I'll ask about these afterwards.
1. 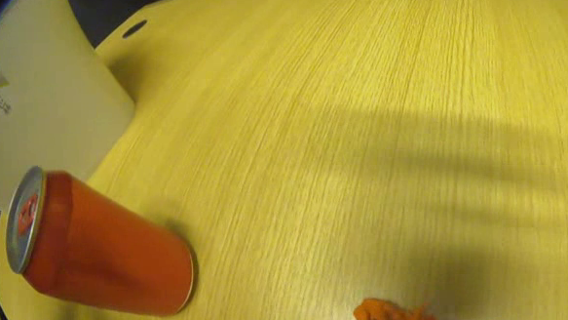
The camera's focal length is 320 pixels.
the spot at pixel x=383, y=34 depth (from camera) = 25 cm.
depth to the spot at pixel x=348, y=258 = 16 cm.
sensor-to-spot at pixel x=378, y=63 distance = 23 cm.
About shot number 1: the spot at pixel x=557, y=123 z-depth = 15 cm.
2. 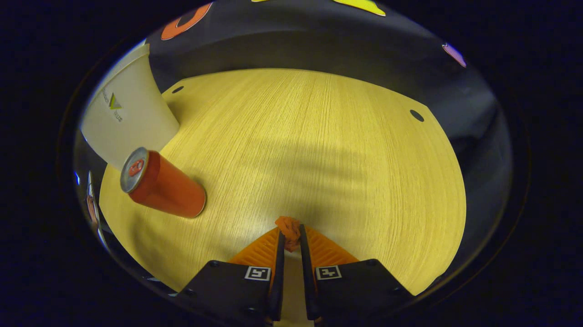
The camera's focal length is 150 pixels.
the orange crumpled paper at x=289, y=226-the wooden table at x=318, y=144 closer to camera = The orange crumpled paper.
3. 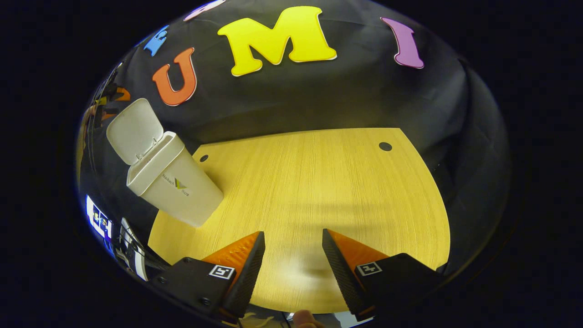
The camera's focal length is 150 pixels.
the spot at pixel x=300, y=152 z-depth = 54 cm.
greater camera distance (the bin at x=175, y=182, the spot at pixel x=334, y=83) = The spot at pixel x=334, y=83.
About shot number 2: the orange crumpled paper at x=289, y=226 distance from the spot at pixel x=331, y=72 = 50 cm.
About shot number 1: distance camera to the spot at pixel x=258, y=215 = 19 cm.
